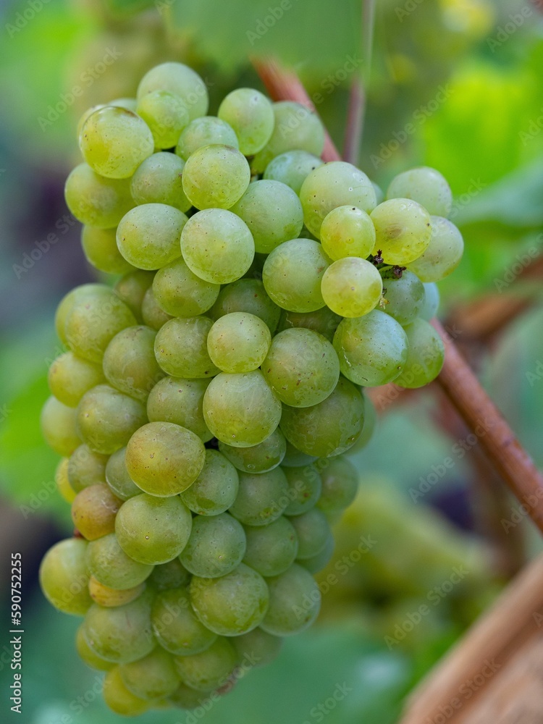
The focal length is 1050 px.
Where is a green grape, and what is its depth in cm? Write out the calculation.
Pixel: (326, 422)
Edges: (289, 442), (363, 402)
Apparent size = sqrt((363 - 289)^2 + (442 - 402)^2) = 84 px
Actual size ≈ 1.6 cm
Depth = focal length * actual size / apparent size = 1050 * 1.6 / 84 = 20.0 cm
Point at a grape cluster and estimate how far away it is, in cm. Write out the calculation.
Pixel: (223, 377)
Edges: (157, 701), (279, 103)
Apparent size = sqrt((279 - 157)^2 + (701 - 103)^2) = 610 px
Actual size ≈ 12.1 cm
Depth = focal length * actual size / apparent size = 1050 * 12.1 / 610 = 20.8 cm
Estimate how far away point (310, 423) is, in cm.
20.1
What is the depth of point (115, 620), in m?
0.212
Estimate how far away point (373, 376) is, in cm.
19.7
